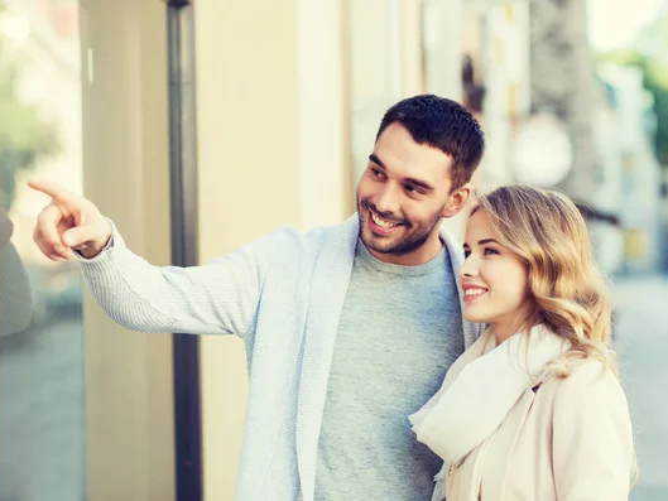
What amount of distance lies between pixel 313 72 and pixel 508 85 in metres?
20.0

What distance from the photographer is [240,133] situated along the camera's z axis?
13.6 ft

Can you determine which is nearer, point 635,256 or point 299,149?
point 299,149

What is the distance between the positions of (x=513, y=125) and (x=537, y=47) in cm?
441

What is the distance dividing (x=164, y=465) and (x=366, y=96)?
12.0 ft

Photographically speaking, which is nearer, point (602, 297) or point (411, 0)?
point (602, 297)

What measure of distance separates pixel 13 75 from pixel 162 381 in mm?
1674

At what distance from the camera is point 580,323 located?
7.55ft

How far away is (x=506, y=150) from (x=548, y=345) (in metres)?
14.6

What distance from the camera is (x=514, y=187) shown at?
253cm

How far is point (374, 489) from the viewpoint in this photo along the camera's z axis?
246 centimetres

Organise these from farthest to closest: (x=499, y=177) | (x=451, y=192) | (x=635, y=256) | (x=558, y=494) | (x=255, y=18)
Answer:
1. (x=635, y=256)
2. (x=499, y=177)
3. (x=255, y=18)
4. (x=451, y=192)
5. (x=558, y=494)

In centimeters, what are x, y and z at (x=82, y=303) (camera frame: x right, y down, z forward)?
(-84, 18, 319)

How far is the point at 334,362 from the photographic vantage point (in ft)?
8.38

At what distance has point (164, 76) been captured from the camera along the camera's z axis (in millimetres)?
3953

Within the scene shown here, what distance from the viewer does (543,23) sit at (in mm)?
10874

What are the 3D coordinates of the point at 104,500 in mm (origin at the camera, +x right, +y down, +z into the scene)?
(-831, 904, 3448)

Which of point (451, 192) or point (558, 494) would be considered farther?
point (451, 192)

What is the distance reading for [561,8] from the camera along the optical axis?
35.4 feet

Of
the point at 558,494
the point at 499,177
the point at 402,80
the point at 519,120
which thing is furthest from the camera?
the point at 499,177

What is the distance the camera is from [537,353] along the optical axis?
7.51 ft

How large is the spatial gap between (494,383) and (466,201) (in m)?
0.72

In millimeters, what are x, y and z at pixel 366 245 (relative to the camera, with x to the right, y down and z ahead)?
(91, -14, 2657)
